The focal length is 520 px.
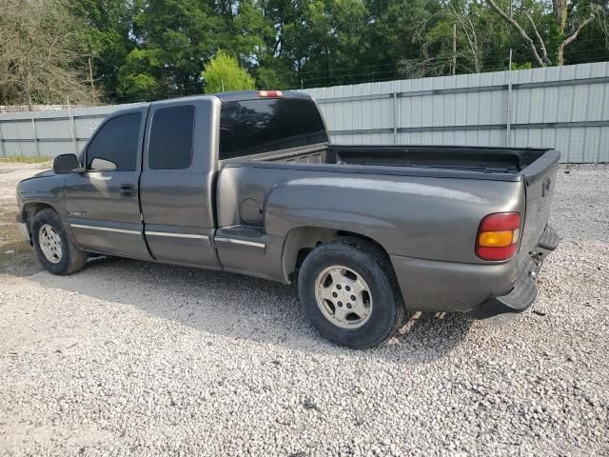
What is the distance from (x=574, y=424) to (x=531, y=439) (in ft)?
0.92

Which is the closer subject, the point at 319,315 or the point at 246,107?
the point at 319,315

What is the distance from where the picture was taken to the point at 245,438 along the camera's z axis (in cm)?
281

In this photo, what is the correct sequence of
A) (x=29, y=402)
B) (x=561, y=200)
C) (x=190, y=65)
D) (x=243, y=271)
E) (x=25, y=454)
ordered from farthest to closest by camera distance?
1. (x=190, y=65)
2. (x=561, y=200)
3. (x=243, y=271)
4. (x=29, y=402)
5. (x=25, y=454)

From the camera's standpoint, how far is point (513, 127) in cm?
1248

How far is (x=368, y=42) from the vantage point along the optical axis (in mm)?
39844

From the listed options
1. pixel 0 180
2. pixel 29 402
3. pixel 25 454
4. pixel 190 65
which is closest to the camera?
pixel 25 454

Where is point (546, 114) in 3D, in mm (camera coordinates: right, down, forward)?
(5634, -2646, 12117)

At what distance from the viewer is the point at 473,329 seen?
3.87m

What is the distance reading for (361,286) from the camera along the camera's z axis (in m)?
3.56

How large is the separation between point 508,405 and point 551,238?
1883 mm

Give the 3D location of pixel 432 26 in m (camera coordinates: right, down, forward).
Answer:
(8.00, -12.64, 32.56)

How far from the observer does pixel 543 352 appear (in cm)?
347

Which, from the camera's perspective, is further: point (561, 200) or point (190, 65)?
point (190, 65)

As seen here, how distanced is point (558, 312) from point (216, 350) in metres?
2.65

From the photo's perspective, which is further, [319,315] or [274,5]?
[274,5]

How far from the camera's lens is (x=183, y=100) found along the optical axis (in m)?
4.48

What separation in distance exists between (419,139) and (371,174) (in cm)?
1079

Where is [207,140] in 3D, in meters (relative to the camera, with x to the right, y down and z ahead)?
(-0.78, -0.71, 4.20)

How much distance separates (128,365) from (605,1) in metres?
29.4

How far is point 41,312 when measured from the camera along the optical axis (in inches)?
187

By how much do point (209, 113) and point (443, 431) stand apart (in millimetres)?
2911

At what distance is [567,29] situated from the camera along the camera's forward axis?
26.8 m
